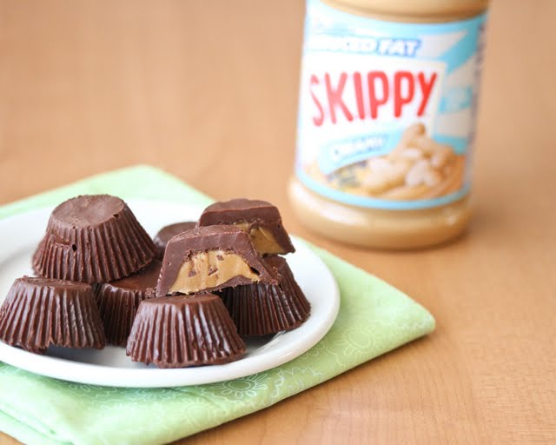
Ignore everything else; how wide is the chocolate peanut butter cup at [93, 241]?
Answer: It's about 44 millimeters across.
what depth is the brown chocolate candy at [211, 262] at
Answer: That's 531 millimeters.
